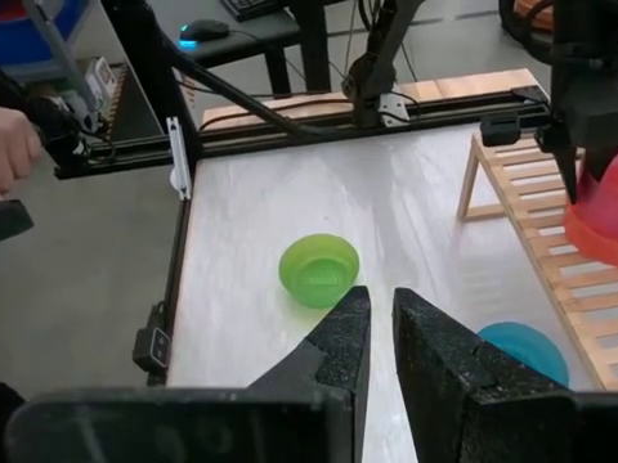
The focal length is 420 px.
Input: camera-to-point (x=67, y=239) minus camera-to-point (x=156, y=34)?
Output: Point (x=67, y=239) is farther by 4.9 ft.
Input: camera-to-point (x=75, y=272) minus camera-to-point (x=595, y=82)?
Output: Point (x=75, y=272) is farther by 5.6 ft.
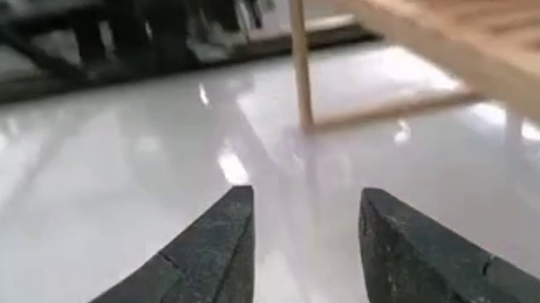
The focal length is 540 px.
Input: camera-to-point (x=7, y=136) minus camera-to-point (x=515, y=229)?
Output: Point (x=7, y=136) is farther by 0.9 ft.
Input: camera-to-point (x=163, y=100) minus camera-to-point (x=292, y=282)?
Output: Point (x=163, y=100) is farther by 1.1 ft.
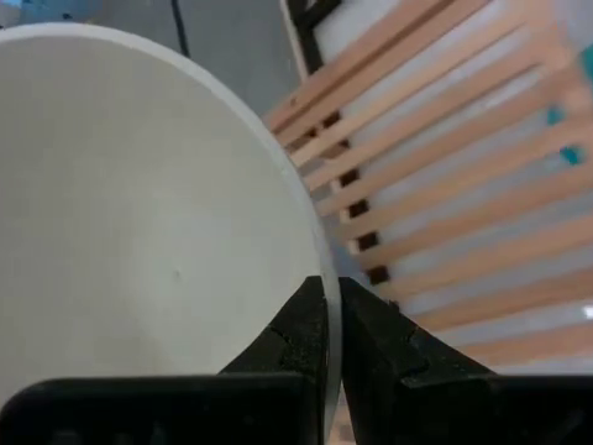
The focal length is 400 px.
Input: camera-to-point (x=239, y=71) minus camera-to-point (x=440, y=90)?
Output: Point (x=239, y=71) is farther by 6.0 ft.
